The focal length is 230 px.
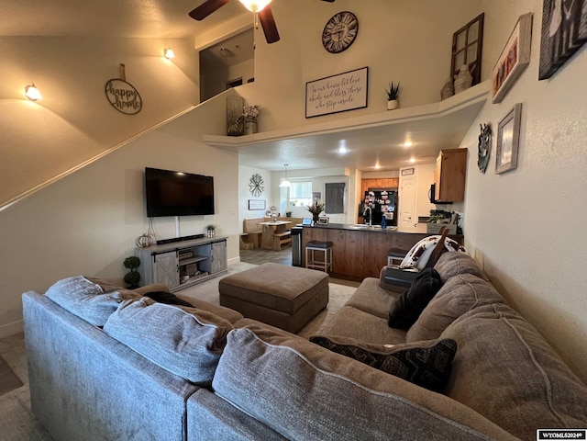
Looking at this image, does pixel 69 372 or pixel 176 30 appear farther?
pixel 176 30

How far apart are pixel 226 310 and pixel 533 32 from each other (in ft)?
8.27

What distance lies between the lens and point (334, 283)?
12.8 ft

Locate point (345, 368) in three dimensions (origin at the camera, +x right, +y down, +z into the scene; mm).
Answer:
(138, 396, 617)

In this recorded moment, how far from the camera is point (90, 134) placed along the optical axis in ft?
11.9

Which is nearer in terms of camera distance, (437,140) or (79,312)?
(79,312)

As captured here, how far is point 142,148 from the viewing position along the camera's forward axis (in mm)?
3441

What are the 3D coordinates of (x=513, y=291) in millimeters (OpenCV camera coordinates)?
(1291, 418, 1356)

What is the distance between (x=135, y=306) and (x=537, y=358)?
1.40 metres

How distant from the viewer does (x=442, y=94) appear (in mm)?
2916

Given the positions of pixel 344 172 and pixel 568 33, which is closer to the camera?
pixel 568 33

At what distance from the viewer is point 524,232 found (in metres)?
1.26

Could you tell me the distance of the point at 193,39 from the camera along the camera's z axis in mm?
5016

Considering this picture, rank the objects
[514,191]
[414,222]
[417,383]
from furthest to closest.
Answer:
[414,222], [514,191], [417,383]

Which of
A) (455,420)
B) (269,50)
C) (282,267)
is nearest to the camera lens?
(455,420)

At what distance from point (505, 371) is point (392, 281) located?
1.62m

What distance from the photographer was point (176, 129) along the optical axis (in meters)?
3.87

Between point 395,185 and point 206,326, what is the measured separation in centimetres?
753

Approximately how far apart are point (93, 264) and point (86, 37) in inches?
136

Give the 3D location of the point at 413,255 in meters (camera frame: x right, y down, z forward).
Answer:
(1.28, 0.38, 2.48)

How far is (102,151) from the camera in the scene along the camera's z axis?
3.75 metres

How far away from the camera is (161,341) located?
797 millimetres

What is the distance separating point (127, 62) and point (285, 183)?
431cm
